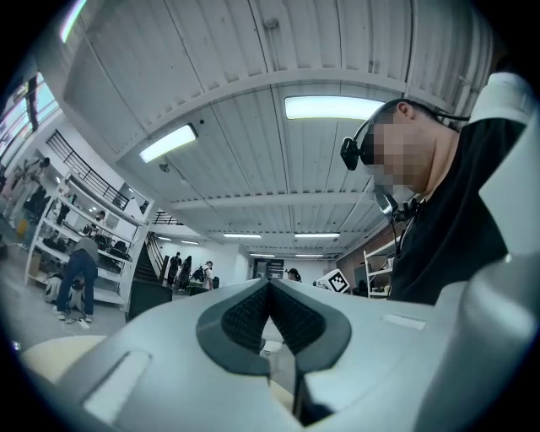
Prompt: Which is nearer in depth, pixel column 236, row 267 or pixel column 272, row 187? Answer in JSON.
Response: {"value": "pixel column 272, row 187"}

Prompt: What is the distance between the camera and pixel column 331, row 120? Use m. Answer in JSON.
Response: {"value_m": 1.20}

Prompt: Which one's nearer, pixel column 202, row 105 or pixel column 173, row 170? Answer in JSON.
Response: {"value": "pixel column 202, row 105"}

